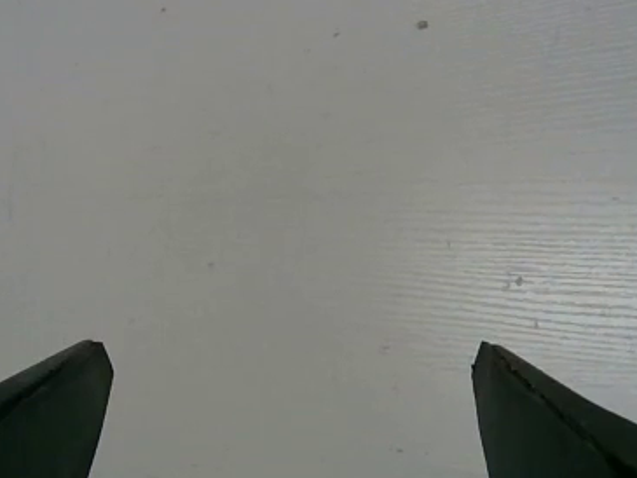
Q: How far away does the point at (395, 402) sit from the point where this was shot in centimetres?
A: 34.2
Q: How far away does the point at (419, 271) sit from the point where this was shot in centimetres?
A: 35.3
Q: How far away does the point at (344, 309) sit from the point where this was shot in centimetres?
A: 36.9
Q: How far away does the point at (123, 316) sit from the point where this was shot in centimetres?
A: 44.7
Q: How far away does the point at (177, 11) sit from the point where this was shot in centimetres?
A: 49.3
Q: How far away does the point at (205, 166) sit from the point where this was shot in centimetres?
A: 44.3
